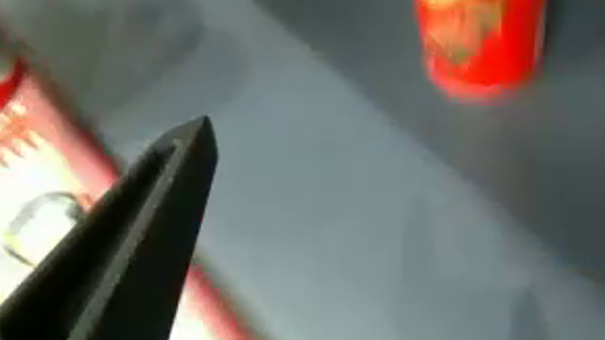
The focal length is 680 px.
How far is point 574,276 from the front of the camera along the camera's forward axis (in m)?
0.305

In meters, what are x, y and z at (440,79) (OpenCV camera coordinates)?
(0.078, -0.051, 0.376)

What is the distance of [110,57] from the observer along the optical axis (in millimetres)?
461

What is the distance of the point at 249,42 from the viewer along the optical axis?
1.433 ft

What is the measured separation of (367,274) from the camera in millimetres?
334

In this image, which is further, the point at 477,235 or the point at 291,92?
the point at 291,92

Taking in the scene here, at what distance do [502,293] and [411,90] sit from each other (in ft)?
0.432

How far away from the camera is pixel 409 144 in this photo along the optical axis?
366 mm

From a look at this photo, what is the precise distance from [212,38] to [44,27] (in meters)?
0.123

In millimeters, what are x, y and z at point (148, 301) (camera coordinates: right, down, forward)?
(-20, 18, 98)

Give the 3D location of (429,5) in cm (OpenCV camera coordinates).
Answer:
(6.2, -8.0, 32.3)

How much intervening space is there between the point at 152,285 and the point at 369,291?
0.240 meters

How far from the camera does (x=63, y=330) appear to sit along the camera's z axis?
3.56 inches

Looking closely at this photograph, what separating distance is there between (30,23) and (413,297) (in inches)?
13.08

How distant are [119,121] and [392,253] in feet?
0.627

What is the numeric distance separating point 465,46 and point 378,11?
102 mm

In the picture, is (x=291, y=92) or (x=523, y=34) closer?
(x=523, y=34)

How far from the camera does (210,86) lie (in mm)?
426

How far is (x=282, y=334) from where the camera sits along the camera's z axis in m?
0.330

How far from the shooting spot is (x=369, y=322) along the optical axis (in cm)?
32.1

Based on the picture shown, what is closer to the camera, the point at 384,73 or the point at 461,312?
the point at 461,312
